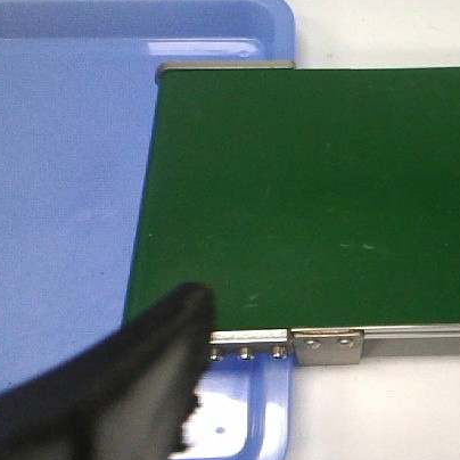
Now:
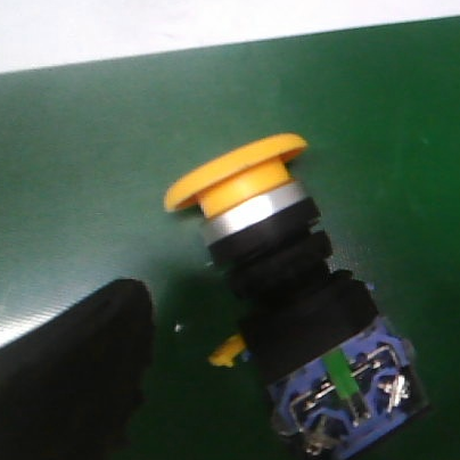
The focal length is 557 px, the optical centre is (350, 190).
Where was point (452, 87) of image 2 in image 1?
out of view
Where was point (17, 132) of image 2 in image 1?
out of view
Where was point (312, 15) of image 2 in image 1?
out of view
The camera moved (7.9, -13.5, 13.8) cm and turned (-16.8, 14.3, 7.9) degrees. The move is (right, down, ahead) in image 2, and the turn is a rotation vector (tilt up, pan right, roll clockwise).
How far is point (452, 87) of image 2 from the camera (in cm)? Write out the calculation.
Match in image 1: out of view, so can't triangulate
Estimated depth ≈ 18.5 cm
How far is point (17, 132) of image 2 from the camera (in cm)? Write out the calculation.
Match in image 1: out of view, so can't triangulate
Estimated depth ≈ 15.5 cm
